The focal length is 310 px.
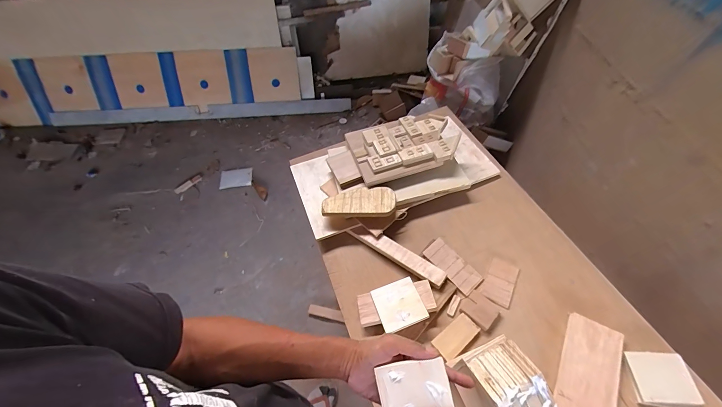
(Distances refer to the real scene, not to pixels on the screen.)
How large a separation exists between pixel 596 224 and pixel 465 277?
620 mm

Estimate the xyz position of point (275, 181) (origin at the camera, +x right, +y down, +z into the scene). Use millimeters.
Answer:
(-515, -130, 1842)

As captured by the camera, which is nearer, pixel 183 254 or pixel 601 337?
pixel 601 337

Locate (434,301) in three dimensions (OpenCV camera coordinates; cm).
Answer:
(14.5, 19.2, 60.1)

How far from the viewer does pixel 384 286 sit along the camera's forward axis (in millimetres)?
629

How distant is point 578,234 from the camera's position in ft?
3.336

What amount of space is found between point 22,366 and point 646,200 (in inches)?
45.43

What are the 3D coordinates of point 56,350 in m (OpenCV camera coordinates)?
(-0.198, 0.095, 0.198)

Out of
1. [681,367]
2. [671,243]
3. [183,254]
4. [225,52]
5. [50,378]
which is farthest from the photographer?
[225,52]

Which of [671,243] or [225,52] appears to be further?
[225,52]

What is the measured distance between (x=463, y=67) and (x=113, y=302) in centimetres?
133.6

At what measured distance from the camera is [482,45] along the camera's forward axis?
124.4cm

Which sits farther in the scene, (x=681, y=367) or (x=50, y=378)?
(x=681, y=367)

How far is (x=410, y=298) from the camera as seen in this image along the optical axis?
0.603 m

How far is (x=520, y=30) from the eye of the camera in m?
1.233

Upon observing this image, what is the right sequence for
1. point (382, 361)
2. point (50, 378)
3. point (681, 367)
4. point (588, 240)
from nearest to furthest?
1. point (50, 378)
2. point (382, 361)
3. point (681, 367)
4. point (588, 240)

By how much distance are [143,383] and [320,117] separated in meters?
2.070

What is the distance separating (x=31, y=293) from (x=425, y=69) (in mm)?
2580

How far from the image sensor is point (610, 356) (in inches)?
20.78

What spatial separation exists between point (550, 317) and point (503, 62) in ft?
3.807

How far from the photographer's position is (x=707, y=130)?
0.668m

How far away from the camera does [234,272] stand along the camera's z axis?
152.4 cm

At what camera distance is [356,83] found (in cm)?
234.8
